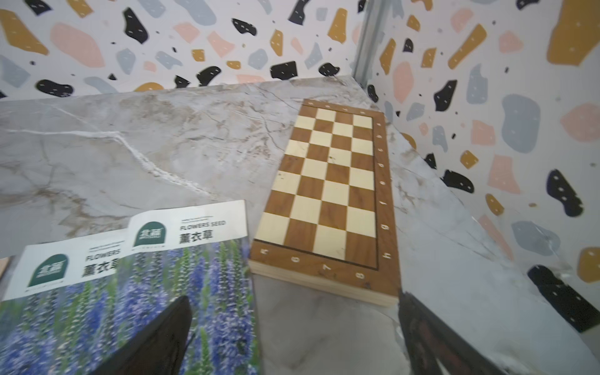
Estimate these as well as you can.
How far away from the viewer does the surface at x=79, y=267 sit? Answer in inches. Roughly 7.1 in.
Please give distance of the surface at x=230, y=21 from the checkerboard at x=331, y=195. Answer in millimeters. Around 335 mm, point to point.
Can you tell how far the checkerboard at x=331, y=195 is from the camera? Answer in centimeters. Around 21.0 cm.
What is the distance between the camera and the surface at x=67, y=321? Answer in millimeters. Estimated at 157 mm.
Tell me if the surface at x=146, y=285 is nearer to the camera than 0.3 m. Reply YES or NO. YES.
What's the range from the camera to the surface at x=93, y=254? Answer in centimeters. Close to 18.8 cm.
